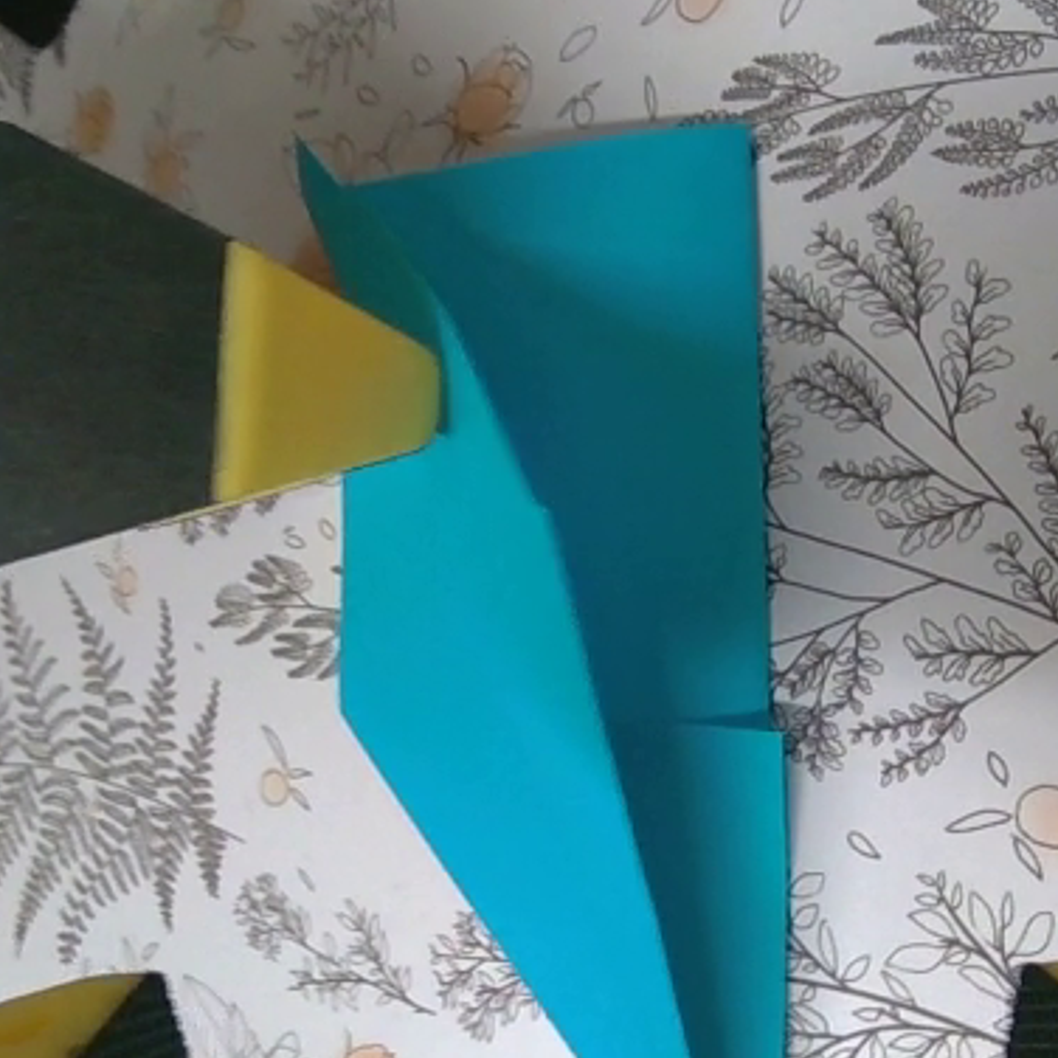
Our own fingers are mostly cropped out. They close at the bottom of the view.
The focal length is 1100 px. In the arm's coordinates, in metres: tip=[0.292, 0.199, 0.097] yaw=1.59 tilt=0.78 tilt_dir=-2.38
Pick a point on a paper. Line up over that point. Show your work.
Paper: at (555, 693)
Where the gripper would land: (909, 885)
Offset right in the image ≈ -0.049 m
Offset up in the image ≈ 0.030 m
Image right, in the arm's axes = (cos(yaw), sin(yaw)) = (cos(1.59), sin(1.59)) = (-0.019, 1.000)
Image up, in the arm's axes = (-sin(yaw), cos(yaw)) = (-1.000, -0.019)
Move = offset right · image right + offset up · image up = -0.049 · (-0.019, 1.000) + 0.030 · (-1.000, -0.019) = (-0.029, -0.050) m
Target = tip + move = (0.292, 0.199) + (-0.029, -0.050) = (0.263, 0.149) m
Distance to move = √((-0.029)² + (-0.050)²) = 0.058 m
Lined up before the move (within 0.02 m)? 0.058 ≥ 0.02, so no
